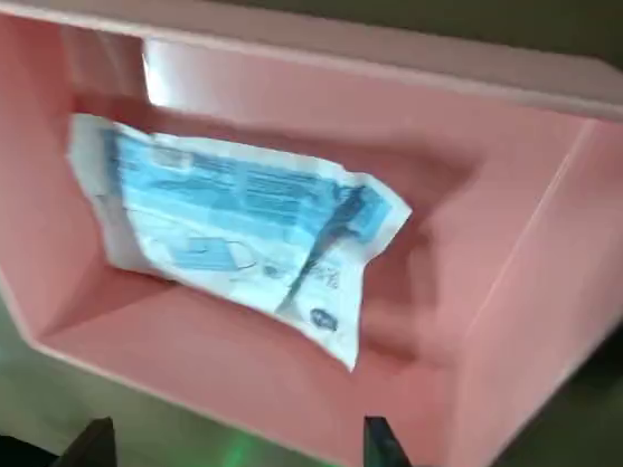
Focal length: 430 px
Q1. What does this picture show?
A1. A crumpled blue and white packet lies inside a pink, open-topped bin, with dark gripper tips at the bottom edge of the view.

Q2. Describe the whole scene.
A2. A pink rectangular bin sits tilted in the view, holding a wrinkled white and blue packet with a face mask pictured on it. Two dark gripper tips show along the bottom edge, and a faint green glow falls on the surface between them. The image is slightly blurry, and the surroundings are a dull grey-green.

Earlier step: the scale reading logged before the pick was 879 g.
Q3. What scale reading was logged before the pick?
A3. The logged scale reading was 879 g.

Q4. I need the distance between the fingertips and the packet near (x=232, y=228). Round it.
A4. 16 centimeters

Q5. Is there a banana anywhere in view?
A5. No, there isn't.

